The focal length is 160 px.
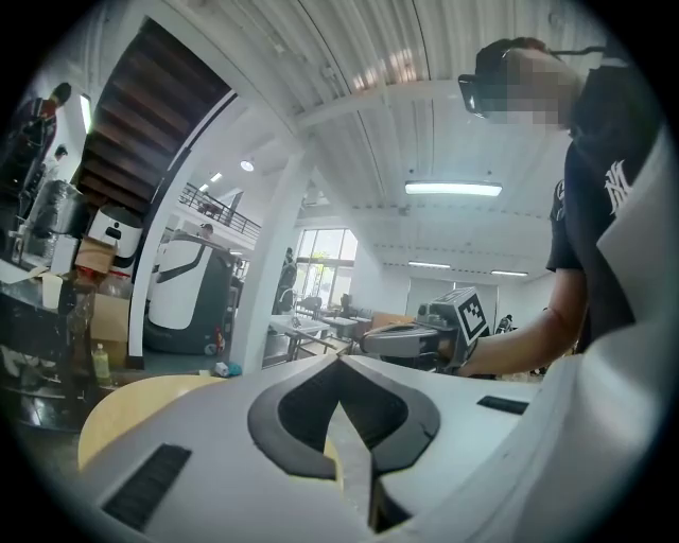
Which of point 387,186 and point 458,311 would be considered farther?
point 387,186

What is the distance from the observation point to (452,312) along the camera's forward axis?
7.67 inches

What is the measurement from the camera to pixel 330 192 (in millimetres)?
2177

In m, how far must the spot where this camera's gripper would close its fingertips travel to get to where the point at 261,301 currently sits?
1.326

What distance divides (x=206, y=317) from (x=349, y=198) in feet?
8.567

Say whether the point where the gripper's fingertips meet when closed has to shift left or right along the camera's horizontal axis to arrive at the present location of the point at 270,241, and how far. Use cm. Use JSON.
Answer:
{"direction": "left", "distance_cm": 61.4}

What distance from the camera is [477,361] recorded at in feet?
0.622

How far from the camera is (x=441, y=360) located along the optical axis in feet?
0.607

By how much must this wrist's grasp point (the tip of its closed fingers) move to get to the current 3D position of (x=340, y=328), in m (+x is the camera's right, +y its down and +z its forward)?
(-0.017, 0.863, 2.509)

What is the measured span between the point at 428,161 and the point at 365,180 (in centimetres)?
89.9

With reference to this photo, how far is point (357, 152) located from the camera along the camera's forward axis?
66.03 inches

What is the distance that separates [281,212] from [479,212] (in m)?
2.945

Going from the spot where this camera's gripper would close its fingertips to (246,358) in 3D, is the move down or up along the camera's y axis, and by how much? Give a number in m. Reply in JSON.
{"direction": "down", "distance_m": 0.648}

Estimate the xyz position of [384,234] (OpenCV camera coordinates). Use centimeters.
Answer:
(104.4, -92.5, 368.3)

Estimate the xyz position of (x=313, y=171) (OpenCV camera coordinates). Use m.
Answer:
(-0.336, -1.278, 1.788)

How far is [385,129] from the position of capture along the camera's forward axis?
131.1 centimetres

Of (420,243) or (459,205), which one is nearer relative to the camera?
(459,205)

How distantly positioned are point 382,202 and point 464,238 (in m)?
2.064

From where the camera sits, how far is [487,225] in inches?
90.31

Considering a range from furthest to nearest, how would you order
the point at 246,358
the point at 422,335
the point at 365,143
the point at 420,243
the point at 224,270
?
1. the point at 420,243
2. the point at 365,143
3. the point at 224,270
4. the point at 246,358
5. the point at 422,335

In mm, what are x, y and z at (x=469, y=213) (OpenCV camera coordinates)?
(2168, -1015, 2190)

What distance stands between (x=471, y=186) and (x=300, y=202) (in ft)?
6.159

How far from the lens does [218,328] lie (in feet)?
4.067

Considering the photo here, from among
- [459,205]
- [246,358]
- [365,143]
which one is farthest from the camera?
[459,205]

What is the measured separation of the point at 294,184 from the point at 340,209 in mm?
1212

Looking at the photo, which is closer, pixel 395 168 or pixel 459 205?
pixel 395 168

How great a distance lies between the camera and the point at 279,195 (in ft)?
4.690
